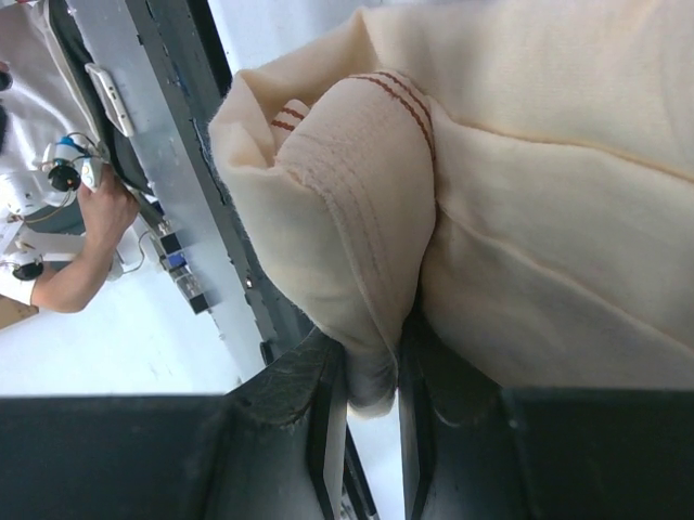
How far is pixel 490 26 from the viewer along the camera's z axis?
0.073m

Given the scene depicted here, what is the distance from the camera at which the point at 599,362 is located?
81mm

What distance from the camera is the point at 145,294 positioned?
2.008 m

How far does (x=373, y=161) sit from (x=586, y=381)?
2.25 inches

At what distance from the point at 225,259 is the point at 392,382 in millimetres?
362

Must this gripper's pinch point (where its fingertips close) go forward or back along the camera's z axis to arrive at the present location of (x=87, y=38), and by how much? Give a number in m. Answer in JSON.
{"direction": "forward", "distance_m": 0.492}

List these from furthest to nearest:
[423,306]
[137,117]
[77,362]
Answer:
1. [77,362]
2. [137,117]
3. [423,306]

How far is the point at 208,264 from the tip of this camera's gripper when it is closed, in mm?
472

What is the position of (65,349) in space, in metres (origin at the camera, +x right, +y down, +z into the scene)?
(-1.123, 0.359, 1.961)

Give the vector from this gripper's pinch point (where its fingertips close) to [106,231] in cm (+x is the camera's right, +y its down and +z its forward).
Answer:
(-50.3, -7.8, 86.0)

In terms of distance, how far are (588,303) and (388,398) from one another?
0.214 ft

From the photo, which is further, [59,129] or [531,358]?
[59,129]

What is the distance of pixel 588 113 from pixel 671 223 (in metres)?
0.019

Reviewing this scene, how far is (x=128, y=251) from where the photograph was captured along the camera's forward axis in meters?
1.063

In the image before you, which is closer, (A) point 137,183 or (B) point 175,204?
(B) point 175,204

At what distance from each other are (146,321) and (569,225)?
2.137 meters

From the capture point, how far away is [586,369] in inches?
3.31

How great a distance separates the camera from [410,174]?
0.296 ft

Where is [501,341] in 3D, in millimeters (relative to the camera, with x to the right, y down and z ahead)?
(34, 18, 101)

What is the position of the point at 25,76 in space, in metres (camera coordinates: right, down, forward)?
(-0.623, -0.358, 0.954)

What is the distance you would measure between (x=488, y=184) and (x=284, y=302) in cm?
25.5

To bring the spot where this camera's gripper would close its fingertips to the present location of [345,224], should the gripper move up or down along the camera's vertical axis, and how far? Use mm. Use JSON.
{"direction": "up", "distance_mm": 24}

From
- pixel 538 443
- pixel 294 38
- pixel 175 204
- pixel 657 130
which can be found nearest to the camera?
pixel 538 443

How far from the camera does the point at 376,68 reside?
0.110m

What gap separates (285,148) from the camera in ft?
0.283

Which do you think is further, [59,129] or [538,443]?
[59,129]

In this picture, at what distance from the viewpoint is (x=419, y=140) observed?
0.091 m
